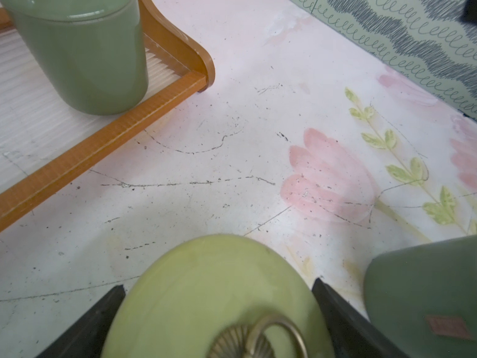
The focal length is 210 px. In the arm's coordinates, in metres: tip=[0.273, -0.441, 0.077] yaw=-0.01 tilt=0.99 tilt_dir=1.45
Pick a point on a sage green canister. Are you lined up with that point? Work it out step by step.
Sage green canister: at (82, 37)
Where the gripper would land if lowered straight down: (221, 297)
Error right in the image ≈ -0.085 m
Error up in the image ≈ 0.122 m
Image right, in the arm's axes = (cos(yaw), sin(yaw)) = (cos(-0.01), sin(-0.01)) = (1.000, -0.010)
Image up, in the arm's axes = (-sin(yaw), cos(yaw)) = (0.010, 1.000)
Move = error right × image right + error up × image up = -0.085 × (1.000, -0.010) + 0.122 × (0.010, 1.000) = (-0.084, 0.123) m
Goal = tip + move = (0.273, -0.441) + (-0.084, 0.123) = (0.189, -0.318) m
Distance to move = √((-0.084)² + 0.123²) = 0.149 m
Lined up (within 0.02 m)? 0.149 ≥ 0.02, so no
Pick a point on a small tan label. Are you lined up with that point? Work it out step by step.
Small tan label: at (445, 325)
Where the gripper would land if lowered straight down: (221, 297)
Error right in the image ≈ 0.131 m
Error up in the image ≈ -0.014 m
Image right, in the arm's axes = (cos(yaw), sin(yaw)) = (cos(-0.01), sin(-0.01)) = (1.000, -0.010)
Image up, in the arm's axes = (-sin(yaw), cos(yaw)) = (0.010, 1.000)
Move = error right × image right + error up × image up = 0.131 × (1.000, -0.010) + (-0.014) × (0.010, 1.000) = (0.131, -0.015) m
Goal = tip + move = (0.273, -0.441) + (0.131, -0.015) = (0.404, -0.456) m
Distance to move = √(0.131² + (-0.015)²) = 0.132 m
Lined up (within 0.02 m)? 0.132 ≥ 0.02, so no
